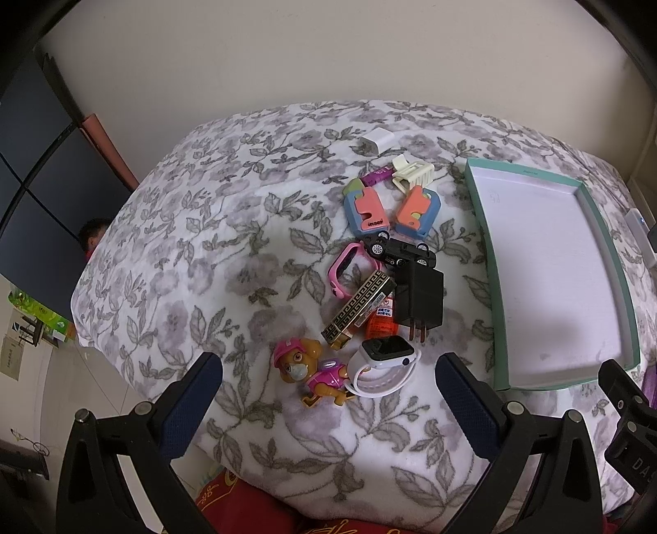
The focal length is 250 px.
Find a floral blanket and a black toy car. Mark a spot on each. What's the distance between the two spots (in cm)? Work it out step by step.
Floral blanket: at (217, 256), depth ≈ 31.9 cm
Black toy car: at (391, 251), depth ≈ 23.4 cm
Offset across the image ≈ 20.9 cm
Depth offset = 31.9 - 23.4 = 8.5 cm
Total distance = √(offset across the image² + depth offset²) = √(20.9² + 8.5²) = 22.6 cm
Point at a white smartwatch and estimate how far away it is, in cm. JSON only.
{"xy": [391, 353], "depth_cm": 17.4}
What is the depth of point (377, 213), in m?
0.27
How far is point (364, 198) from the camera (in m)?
0.29
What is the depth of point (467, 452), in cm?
15.7
